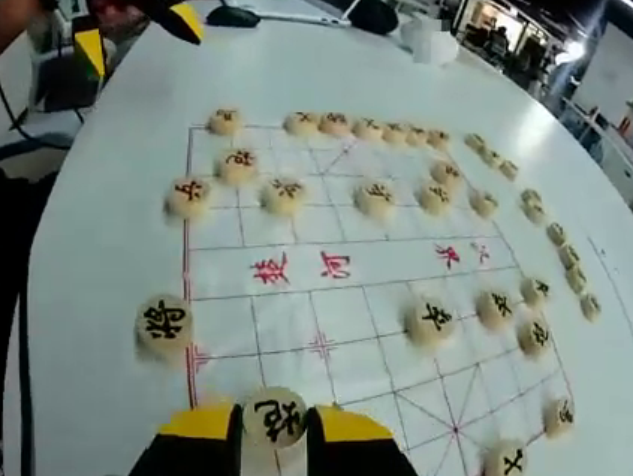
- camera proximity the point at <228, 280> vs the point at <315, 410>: the point at <315, 410>
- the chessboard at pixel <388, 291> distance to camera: 17.5 cm
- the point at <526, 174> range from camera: 34.8 cm
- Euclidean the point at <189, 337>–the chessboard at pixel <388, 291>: 10.9 cm
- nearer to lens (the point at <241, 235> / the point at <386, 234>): the point at <241, 235>
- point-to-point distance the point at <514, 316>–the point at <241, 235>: 19.2 cm
